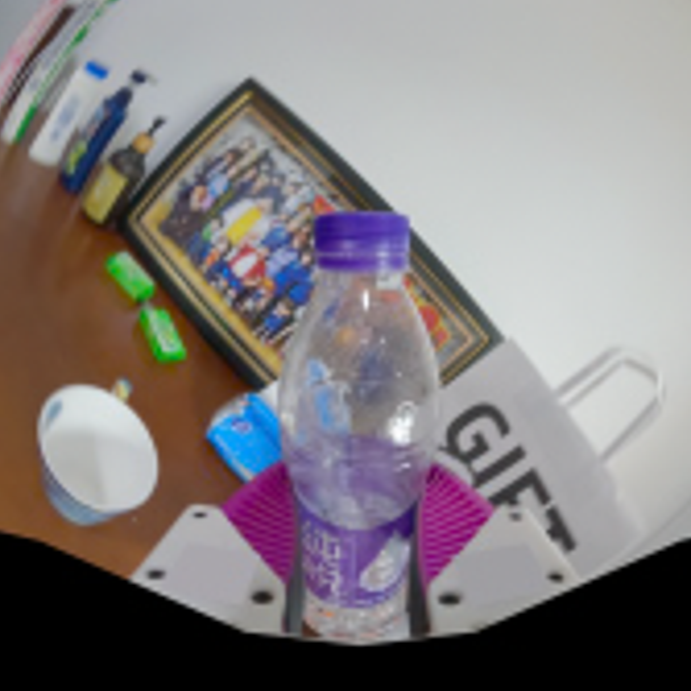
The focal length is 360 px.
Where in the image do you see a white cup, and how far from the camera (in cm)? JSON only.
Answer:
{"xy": [97, 448], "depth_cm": 23.7}

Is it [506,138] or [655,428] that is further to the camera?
[655,428]

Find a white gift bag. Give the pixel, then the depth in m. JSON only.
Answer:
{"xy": [519, 436], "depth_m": 0.359}

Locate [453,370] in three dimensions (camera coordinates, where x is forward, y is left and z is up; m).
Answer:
(0.557, -0.170, -0.041)

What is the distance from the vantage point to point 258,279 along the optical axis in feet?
1.77

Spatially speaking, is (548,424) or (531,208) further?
(531,208)

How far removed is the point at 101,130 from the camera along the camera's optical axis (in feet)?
1.31

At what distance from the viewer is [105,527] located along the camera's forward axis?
0.23 m

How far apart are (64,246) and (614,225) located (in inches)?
36.78

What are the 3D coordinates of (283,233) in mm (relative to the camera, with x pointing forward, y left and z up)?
(528, 96, 169)

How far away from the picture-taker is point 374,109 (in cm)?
50.0

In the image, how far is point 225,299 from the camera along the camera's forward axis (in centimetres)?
54.5

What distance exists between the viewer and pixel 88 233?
44.8 centimetres

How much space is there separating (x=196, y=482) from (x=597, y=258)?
73.1cm

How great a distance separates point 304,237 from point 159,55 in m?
0.54

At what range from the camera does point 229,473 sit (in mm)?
413

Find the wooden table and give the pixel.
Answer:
(2, 312)

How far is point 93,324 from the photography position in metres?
0.37

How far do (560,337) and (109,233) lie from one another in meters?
0.83

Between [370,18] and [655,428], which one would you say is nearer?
[370,18]

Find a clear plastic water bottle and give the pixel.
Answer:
[357,415]
